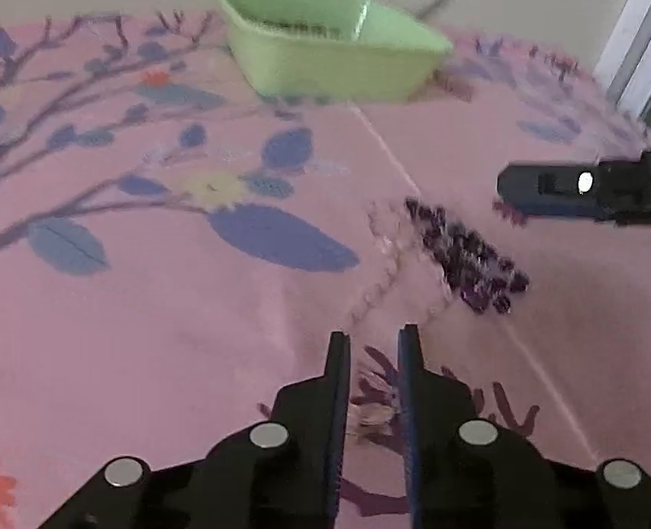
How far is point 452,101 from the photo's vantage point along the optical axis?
0.380 m

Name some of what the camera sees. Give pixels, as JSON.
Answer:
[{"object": "purple bead necklace", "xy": [467, 259]}]

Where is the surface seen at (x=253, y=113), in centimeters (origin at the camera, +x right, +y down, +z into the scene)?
(-4.8, -9.7, 29.1)

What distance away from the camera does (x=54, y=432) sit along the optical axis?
5.07 inches

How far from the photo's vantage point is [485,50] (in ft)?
1.741

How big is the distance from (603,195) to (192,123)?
226 millimetres

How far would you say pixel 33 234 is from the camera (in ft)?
0.593

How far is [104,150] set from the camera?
23.1 centimetres

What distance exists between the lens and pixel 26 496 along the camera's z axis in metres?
0.111

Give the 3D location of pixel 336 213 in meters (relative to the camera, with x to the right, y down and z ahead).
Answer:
(0.005, -0.026, 0.235)

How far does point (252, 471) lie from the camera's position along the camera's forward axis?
0.070 metres

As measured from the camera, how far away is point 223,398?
0.155 m

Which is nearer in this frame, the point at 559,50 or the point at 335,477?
the point at 335,477

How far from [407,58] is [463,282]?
0.182m

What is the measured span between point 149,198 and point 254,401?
114mm

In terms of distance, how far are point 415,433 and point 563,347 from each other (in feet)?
0.505

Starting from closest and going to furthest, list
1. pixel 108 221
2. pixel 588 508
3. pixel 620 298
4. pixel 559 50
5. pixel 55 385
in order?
pixel 588 508, pixel 55 385, pixel 108 221, pixel 620 298, pixel 559 50

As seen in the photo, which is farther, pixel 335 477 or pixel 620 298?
pixel 620 298
